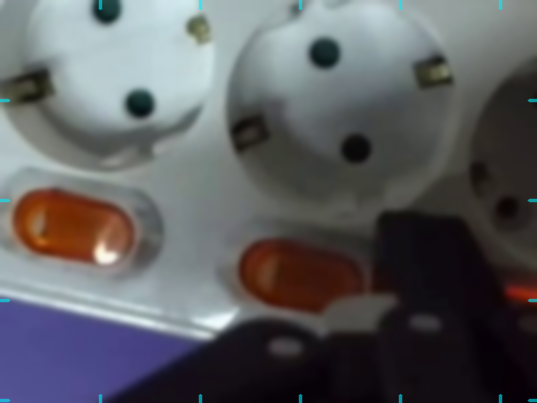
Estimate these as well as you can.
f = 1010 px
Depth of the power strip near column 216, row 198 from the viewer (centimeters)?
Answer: 18
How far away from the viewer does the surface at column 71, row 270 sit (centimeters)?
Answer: 18
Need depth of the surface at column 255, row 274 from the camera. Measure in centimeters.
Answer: 18
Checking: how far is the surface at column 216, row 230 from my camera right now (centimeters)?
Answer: 18
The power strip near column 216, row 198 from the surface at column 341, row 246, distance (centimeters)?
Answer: 2
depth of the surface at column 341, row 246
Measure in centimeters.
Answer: 18
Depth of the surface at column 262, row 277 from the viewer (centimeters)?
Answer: 18
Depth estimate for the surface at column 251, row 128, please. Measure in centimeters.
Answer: 18
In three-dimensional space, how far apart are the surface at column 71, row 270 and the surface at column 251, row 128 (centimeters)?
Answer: 4
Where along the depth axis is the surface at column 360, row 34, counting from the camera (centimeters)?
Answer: 18
